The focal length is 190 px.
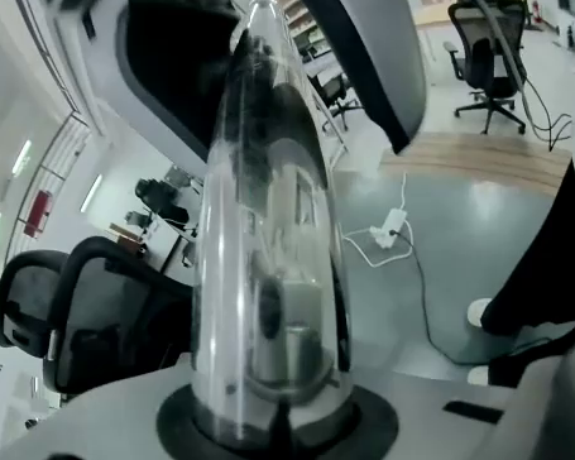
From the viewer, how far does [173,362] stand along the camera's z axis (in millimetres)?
440

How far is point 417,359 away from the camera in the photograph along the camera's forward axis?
63.7 centimetres

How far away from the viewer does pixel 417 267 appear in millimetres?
852

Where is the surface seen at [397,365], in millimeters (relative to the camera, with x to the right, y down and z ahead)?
(508, 584, 667)

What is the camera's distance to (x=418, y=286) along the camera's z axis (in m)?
0.805

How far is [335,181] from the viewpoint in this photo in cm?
149.6

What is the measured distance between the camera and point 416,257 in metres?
0.880

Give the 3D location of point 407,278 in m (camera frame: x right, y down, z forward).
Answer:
(0.601, 0.226, 0.856)

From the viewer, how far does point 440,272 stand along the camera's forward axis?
77.6cm

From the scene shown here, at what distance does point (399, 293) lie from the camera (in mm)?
840

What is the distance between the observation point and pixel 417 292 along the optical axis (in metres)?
0.794
